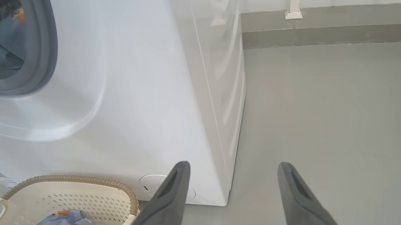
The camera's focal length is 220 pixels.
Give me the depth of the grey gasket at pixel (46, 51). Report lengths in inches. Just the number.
11.5
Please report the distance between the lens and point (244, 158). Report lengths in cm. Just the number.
52.1
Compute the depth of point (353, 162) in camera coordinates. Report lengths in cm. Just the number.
43.6
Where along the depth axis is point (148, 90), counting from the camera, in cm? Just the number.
26.8
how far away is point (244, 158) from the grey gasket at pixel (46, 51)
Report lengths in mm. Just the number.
402
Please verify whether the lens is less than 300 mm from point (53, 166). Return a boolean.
false
